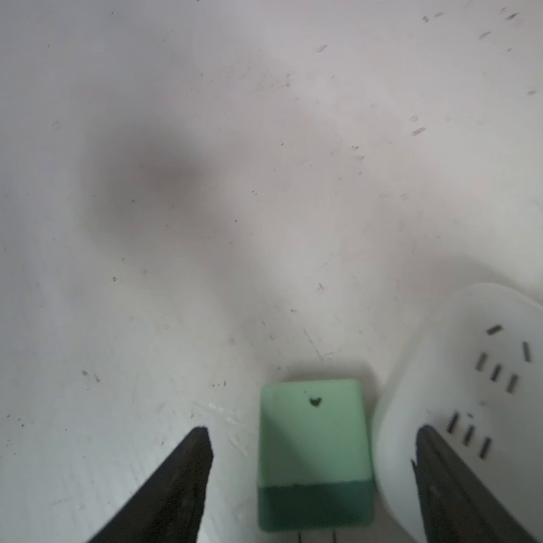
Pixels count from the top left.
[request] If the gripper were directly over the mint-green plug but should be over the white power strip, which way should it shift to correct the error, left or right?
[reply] right
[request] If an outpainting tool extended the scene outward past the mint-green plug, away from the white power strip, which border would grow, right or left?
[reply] left
